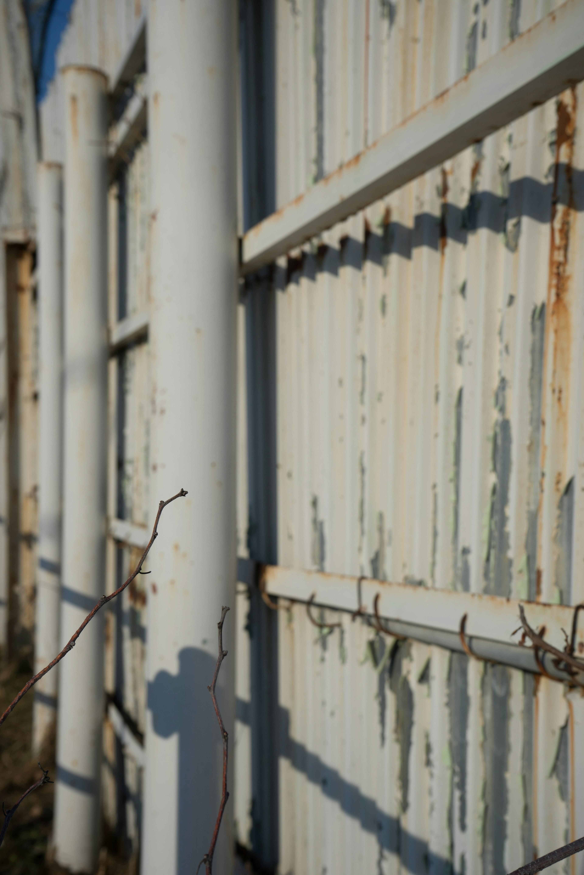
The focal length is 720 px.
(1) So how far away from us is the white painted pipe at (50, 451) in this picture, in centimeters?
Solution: 262.6cm
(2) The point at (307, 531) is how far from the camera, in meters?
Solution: 1.458m
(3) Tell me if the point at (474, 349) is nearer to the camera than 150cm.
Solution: yes
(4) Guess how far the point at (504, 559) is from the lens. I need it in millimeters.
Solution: 1140mm
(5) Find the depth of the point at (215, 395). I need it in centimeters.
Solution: 134.8cm
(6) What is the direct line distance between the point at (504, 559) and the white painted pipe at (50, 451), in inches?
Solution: 76.0in
